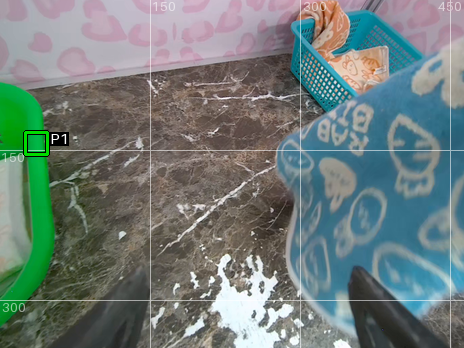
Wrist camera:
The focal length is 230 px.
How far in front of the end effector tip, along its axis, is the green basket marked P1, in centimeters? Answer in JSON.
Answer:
{"estimate_cm": 17.3}
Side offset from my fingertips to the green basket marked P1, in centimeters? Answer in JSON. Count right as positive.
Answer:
{"right_cm": -23.3}
